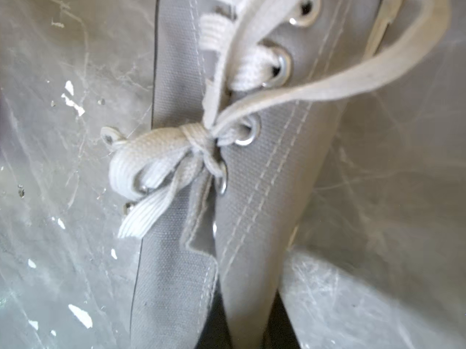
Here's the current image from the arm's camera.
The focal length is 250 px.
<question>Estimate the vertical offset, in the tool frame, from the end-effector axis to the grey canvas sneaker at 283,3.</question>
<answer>9.0 centimeters up</answer>
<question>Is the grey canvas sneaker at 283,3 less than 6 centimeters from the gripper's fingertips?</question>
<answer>No</answer>
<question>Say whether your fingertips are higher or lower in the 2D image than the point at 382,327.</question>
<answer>Higher</answer>
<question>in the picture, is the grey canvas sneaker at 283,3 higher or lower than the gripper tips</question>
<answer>Higher</answer>
